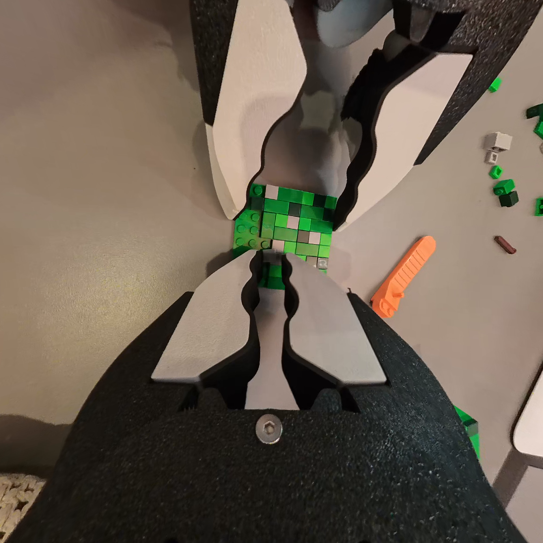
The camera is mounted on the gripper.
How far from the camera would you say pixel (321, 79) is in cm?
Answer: Close to 14 cm.
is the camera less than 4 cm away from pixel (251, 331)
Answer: nope
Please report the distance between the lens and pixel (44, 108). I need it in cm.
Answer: Around 11 cm.
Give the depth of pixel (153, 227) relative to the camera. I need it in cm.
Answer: Somewhere near 13 cm.
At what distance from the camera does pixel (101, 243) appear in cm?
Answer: Looks like 13 cm.
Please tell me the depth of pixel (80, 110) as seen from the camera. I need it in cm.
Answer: 12 cm.
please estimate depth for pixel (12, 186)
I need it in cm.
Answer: Approximately 11 cm.
